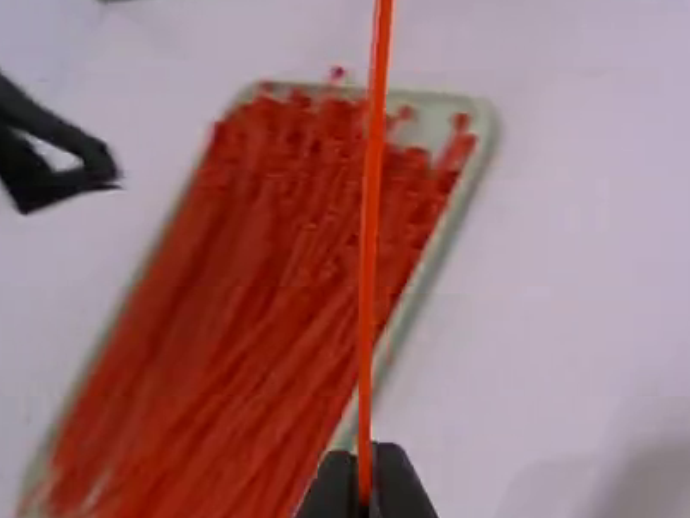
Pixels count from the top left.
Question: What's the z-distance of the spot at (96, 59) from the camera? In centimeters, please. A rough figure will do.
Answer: Around 82 centimeters

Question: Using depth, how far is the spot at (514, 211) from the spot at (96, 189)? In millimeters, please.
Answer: Around 204 millimeters

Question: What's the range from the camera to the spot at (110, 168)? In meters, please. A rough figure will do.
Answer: Around 0.24 meters

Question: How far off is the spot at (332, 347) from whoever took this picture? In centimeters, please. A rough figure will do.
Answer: Around 37 centimeters

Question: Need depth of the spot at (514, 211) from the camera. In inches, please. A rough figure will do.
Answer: Around 14 inches

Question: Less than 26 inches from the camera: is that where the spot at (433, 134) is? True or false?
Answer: True

